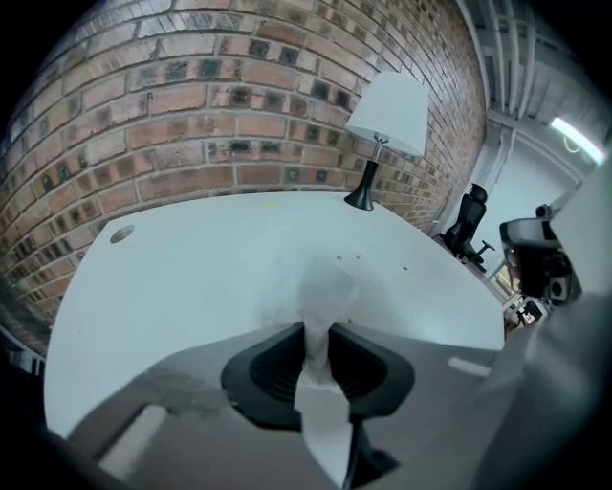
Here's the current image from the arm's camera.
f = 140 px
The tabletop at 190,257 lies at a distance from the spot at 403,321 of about 28.4 cm.
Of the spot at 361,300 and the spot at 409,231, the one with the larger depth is the spot at 409,231.
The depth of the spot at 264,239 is 21.9 cm.
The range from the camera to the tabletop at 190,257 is 16.2 cm.
